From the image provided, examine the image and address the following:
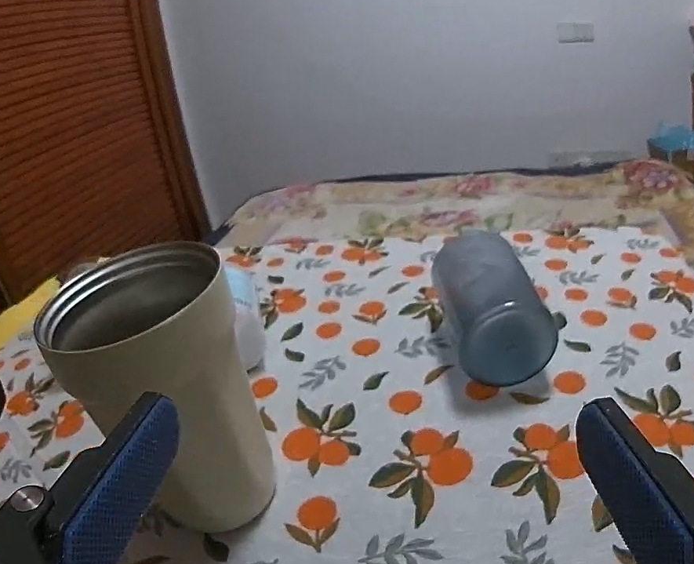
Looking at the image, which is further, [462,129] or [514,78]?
[462,129]

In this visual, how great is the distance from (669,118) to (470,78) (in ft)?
3.415

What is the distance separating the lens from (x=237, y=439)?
21.0 centimetres

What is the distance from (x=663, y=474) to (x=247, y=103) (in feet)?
8.266

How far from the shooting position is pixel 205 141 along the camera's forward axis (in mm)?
2484

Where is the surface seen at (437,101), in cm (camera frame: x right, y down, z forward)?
(42.0, -85.1, 214.3)

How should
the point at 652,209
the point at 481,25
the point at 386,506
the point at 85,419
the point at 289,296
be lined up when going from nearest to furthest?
1. the point at 386,506
2. the point at 85,419
3. the point at 289,296
4. the point at 652,209
5. the point at 481,25

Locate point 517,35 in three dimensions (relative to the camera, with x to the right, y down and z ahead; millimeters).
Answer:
(766, -1123, 1901)

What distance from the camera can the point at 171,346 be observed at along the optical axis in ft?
0.547

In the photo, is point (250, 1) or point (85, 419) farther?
point (250, 1)

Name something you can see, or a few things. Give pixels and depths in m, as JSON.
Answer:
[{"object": "cloth-covered table", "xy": [391, 563], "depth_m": 0.200}, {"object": "blue translucent cup", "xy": [495, 307], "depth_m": 0.270}]

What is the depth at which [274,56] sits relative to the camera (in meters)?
2.180

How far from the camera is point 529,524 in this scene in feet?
0.663

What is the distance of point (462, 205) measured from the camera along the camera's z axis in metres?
1.299

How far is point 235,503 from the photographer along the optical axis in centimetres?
22.0

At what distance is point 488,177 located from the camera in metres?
1.456

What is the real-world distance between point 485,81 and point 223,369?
2199mm

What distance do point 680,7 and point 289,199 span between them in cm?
203.0
